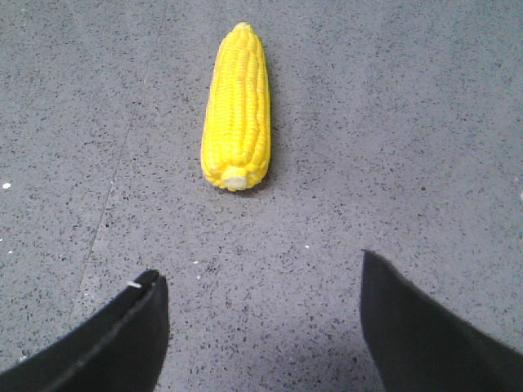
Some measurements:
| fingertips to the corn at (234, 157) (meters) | 0.16 |
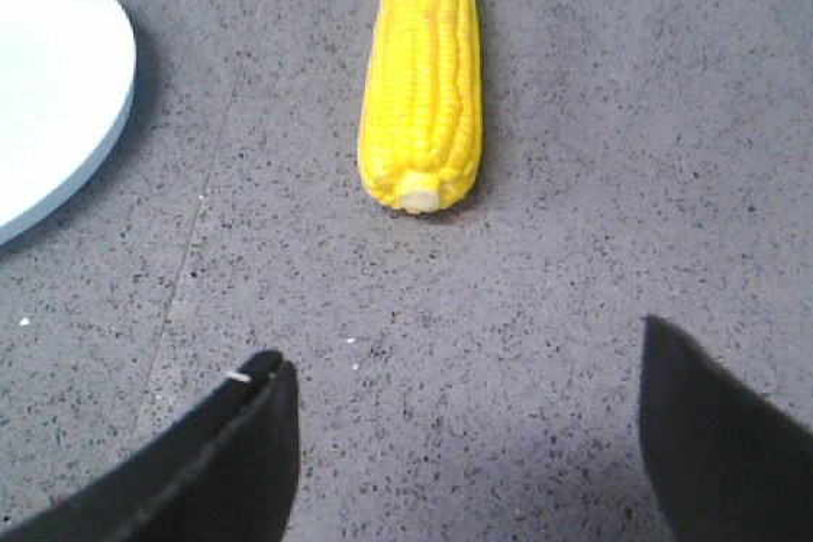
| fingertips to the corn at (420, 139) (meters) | 0.17 |
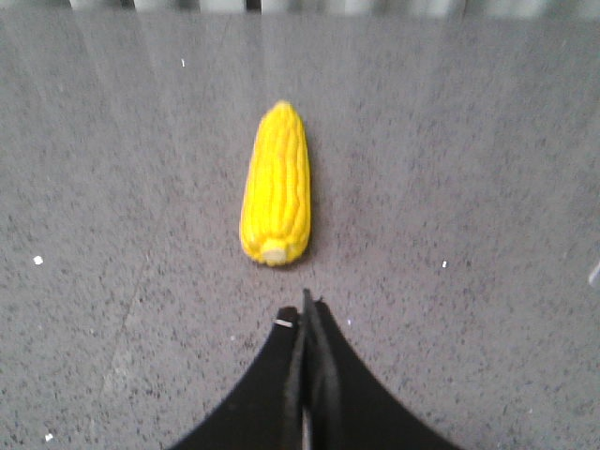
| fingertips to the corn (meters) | 0.21 |
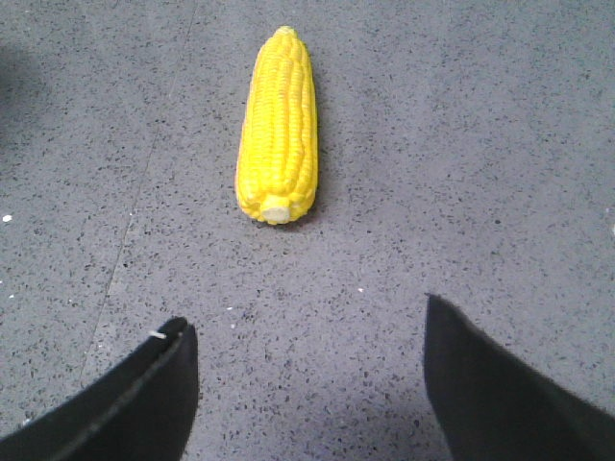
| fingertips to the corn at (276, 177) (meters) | 0.17 |
